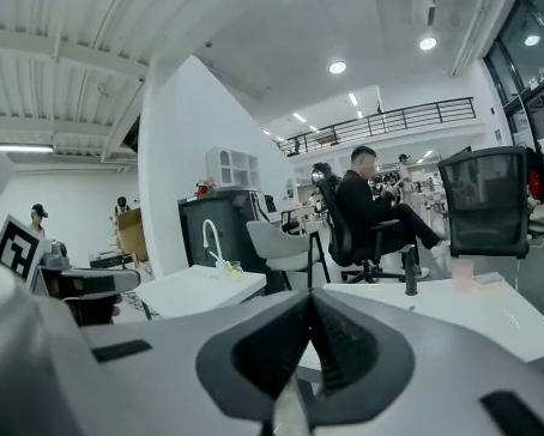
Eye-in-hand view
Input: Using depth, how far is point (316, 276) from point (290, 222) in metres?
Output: approx. 2.15 m
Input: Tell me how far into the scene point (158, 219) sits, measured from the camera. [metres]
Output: approx. 1.38 m
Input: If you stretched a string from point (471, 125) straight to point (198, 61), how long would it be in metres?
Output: approx. 7.48 m
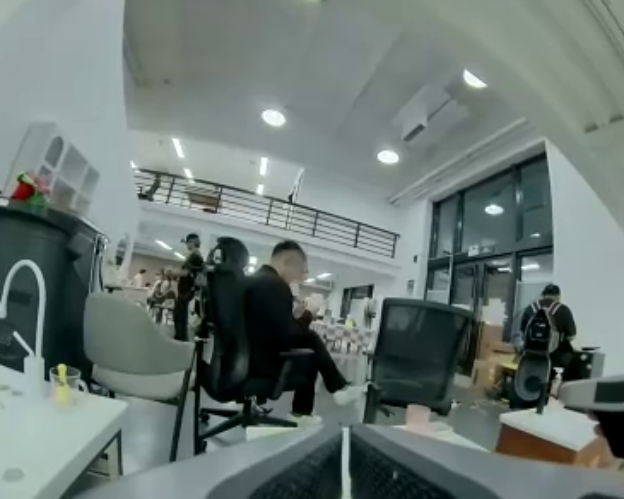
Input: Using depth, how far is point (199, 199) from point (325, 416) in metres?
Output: approx. 6.18 m
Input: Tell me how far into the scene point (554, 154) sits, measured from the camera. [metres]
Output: approx. 3.29 m
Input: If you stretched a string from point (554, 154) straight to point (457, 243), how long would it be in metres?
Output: approx. 2.90 m
